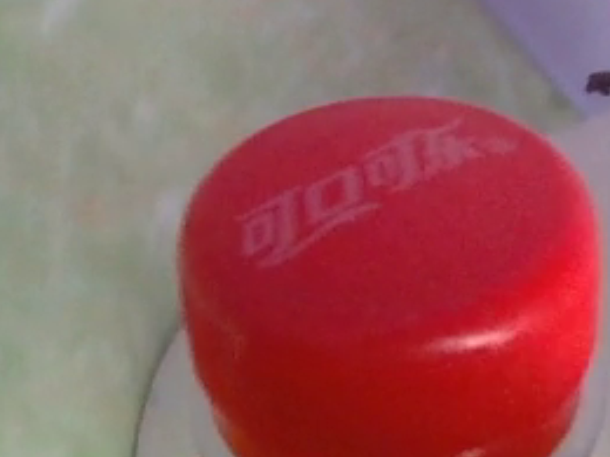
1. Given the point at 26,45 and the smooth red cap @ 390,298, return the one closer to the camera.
the smooth red cap @ 390,298
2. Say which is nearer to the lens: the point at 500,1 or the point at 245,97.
the point at 245,97
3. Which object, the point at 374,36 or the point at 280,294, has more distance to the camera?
the point at 374,36
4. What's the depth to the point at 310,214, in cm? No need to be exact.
roughly 7 cm
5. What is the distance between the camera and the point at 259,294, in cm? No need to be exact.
roughly 6 cm
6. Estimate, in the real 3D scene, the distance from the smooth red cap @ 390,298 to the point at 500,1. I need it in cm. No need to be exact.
roughly 70 cm
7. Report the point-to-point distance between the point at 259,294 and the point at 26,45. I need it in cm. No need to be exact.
roughly 35 cm
